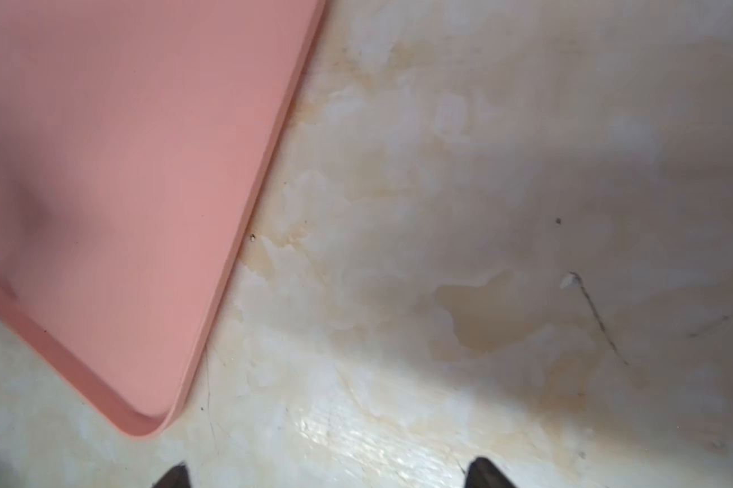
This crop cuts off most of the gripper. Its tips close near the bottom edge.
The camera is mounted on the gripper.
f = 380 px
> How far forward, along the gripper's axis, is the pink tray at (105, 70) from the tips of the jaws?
216 mm
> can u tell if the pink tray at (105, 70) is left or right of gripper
Left
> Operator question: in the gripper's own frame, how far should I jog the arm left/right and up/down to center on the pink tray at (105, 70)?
Left: 144 mm, up: 83 mm
